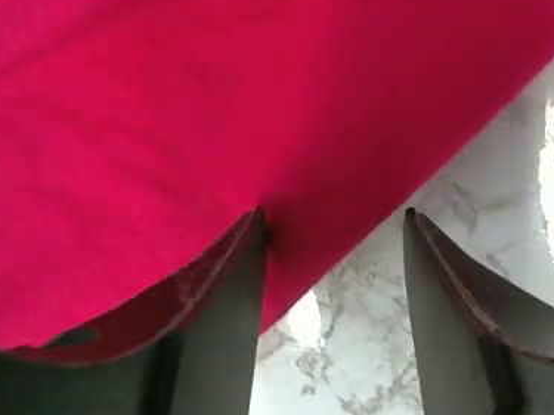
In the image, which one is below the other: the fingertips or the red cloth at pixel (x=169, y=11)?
the fingertips
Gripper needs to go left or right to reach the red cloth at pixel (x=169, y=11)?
left
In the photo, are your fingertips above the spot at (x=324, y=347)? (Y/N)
Y
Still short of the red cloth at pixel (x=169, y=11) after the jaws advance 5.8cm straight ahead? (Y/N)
N
